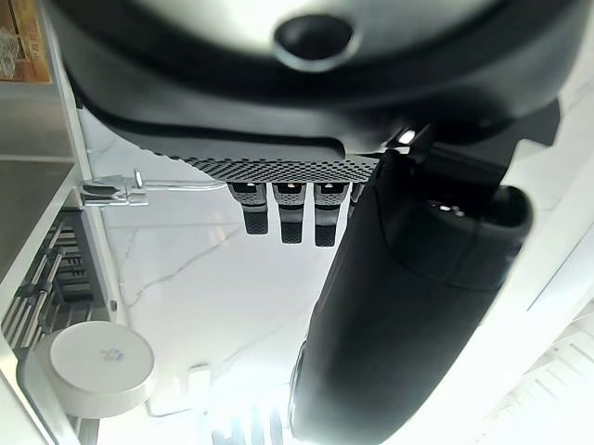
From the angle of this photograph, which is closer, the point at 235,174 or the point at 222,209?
the point at 235,174

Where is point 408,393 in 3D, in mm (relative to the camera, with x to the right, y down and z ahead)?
(24, 39, 68)

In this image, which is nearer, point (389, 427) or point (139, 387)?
point (389, 427)

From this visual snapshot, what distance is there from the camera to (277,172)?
10.5cm

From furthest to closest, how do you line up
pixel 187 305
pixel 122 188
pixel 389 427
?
1. pixel 187 305
2. pixel 122 188
3. pixel 389 427

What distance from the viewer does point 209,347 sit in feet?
3.08

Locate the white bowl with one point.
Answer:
(100, 368)

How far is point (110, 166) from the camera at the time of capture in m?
0.54

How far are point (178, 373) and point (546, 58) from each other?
1.12 metres

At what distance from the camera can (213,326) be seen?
899mm

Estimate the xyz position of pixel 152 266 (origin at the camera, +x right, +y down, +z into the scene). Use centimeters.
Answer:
(-38.9, 8.2, 69.1)

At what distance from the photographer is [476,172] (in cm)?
5.2

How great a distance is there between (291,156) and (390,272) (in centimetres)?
3.8

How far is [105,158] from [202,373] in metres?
0.79

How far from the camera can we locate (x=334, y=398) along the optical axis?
7.3cm

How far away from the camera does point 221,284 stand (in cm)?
82.1

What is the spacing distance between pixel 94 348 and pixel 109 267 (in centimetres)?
25.7

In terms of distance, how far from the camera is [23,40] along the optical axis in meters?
0.34
